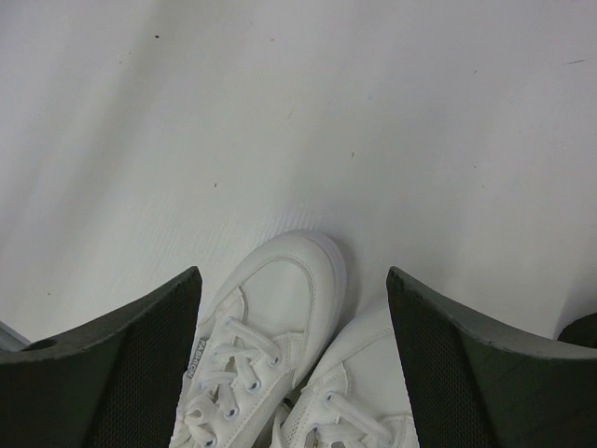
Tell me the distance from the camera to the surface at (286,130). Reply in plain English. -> The distance from the camera to the surface at (286,130) is 11.9 inches.
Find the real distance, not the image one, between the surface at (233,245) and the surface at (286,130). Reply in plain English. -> Straight-line distance, the surface at (233,245) to the surface at (286,130): 4.1 inches.
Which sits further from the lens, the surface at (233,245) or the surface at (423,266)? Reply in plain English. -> Checking the surface at (423,266) against the surface at (233,245), the farther from the camera turns out to be the surface at (233,245).
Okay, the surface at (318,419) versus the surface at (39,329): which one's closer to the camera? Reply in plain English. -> Measured from the camera, the closer of the surface at (318,419) and the surface at (39,329) is the surface at (318,419).
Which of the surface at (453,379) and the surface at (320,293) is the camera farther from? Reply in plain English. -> Of the surface at (453,379) and the surface at (320,293), the more distant from the viewpoint is the surface at (320,293).
